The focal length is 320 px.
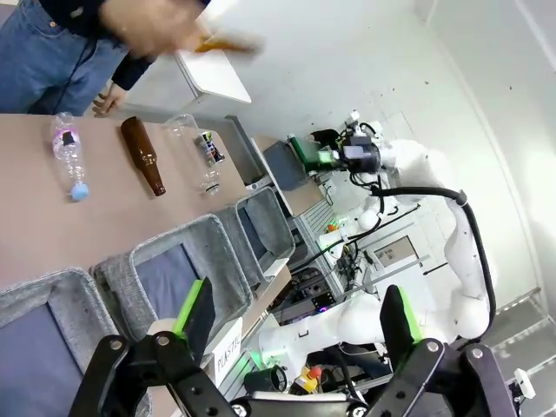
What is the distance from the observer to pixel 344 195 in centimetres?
290.2

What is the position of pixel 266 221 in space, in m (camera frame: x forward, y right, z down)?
(1.024, -0.038, 0.029)

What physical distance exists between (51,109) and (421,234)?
9.104 ft

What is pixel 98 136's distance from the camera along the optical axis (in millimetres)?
593

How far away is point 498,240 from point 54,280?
315.3cm

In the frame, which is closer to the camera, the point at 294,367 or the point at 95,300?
the point at 95,300

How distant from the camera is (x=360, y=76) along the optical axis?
2617 mm

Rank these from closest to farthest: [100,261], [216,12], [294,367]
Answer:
[100,261]
[294,367]
[216,12]

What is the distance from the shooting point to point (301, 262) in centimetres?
187.3

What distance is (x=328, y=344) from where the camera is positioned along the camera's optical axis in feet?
2.948

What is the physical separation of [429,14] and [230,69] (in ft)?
6.637

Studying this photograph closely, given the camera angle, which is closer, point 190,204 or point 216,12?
point 190,204

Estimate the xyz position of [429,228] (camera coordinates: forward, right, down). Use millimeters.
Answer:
(2599, 1357, 141)

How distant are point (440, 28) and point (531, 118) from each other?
3.775 feet

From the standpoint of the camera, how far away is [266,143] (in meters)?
1.816

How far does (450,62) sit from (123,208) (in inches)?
113.77

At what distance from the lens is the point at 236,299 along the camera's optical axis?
683 mm

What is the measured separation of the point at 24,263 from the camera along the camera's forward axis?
0.351m

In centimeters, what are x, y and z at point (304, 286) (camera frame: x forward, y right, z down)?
(215.0, 18.5, 50.9)

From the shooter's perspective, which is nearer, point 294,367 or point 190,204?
point 190,204

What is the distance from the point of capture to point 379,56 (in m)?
2.529

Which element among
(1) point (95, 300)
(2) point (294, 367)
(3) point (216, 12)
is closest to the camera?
(1) point (95, 300)

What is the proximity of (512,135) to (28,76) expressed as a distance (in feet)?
9.772
